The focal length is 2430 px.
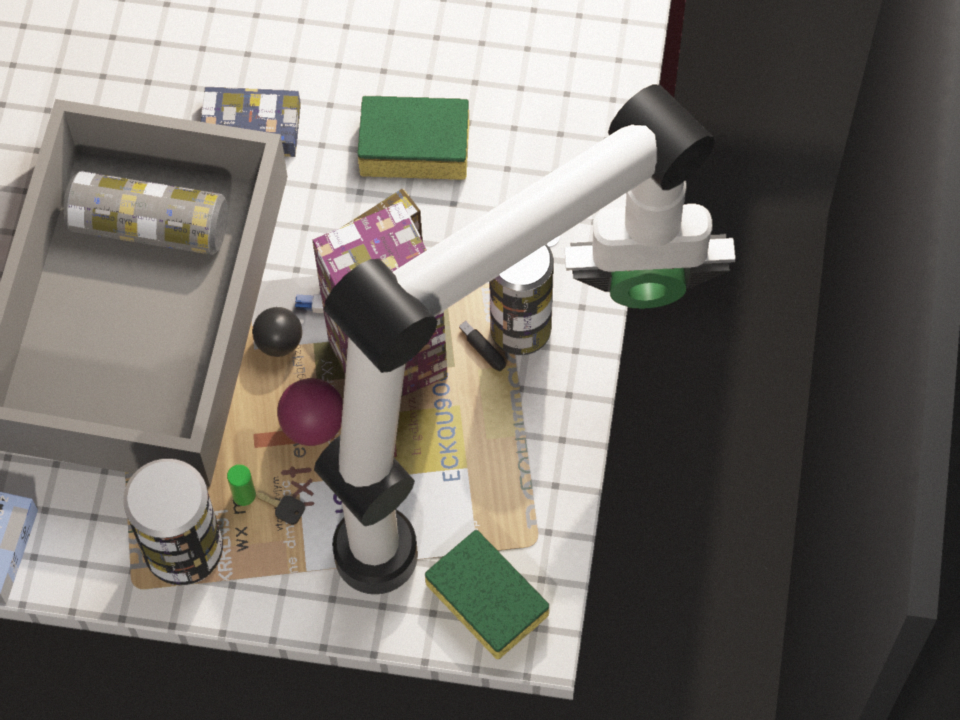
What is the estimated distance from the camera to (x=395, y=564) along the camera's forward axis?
196.9cm

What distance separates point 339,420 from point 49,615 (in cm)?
28.6

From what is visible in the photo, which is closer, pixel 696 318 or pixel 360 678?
pixel 360 678

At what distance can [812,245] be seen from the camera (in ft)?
10.159

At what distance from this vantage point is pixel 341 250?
1.914 metres

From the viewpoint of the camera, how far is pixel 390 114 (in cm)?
213.9

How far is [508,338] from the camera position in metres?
2.052

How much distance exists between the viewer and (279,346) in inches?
80.87

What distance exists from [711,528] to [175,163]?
1.032m

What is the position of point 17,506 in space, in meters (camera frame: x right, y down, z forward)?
(-0.380, 0.121, 2.001)

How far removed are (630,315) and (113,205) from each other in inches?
43.22

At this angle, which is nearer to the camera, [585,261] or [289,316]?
[585,261]

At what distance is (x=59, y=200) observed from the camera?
7.004ft

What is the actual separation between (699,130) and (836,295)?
3.483ft

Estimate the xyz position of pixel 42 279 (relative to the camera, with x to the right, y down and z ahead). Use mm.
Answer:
(-380, -70, 2115)

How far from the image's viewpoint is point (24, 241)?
2.049m

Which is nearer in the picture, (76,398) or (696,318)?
(76,398)

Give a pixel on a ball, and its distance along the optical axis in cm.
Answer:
(277, 331), 205.0 cm
